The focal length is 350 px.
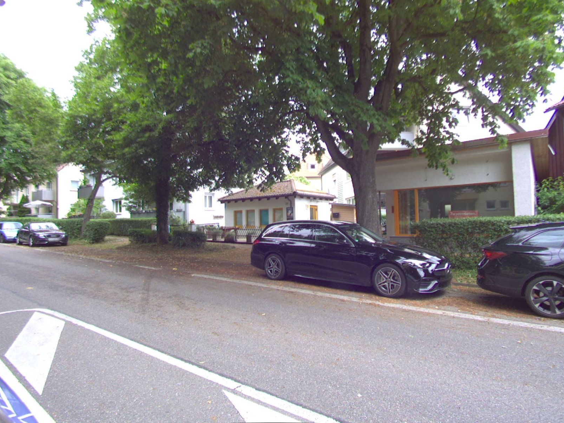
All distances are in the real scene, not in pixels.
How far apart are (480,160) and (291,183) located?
38.9ft

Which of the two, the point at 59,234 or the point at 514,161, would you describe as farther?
the point at 59,234

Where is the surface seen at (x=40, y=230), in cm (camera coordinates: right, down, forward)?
(-1530, 117, 2200)

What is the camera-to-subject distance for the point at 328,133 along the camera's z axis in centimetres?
1094

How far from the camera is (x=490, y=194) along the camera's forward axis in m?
17.1

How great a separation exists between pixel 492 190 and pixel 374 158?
10.2m

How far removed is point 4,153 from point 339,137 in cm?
3281

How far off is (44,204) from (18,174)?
6885 mm

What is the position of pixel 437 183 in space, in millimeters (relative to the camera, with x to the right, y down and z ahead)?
(6114, -1054, 13942)

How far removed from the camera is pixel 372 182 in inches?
396

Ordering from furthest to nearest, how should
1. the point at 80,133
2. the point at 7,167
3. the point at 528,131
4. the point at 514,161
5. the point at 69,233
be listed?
1. the point at 7,167
2. the point at 69,233
3. the point at 80,133
4. the point at 514,161
5. the point at 528,131

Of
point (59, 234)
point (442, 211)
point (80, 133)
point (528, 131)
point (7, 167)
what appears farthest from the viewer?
point (7, 167)

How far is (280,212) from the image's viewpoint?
21912mm

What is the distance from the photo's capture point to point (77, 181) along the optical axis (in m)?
44.2

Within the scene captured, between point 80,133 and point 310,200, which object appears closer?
point 80,133

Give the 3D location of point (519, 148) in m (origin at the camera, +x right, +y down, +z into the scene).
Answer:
(7.90, -2.02, 11.86)

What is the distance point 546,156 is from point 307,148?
29.6 ft

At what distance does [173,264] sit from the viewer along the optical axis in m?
11.6

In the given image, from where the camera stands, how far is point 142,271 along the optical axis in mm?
9871

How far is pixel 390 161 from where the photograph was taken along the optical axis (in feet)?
48.1

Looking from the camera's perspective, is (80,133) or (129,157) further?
(80,133)

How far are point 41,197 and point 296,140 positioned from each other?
40.2 m

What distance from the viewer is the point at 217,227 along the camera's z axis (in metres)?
23.9
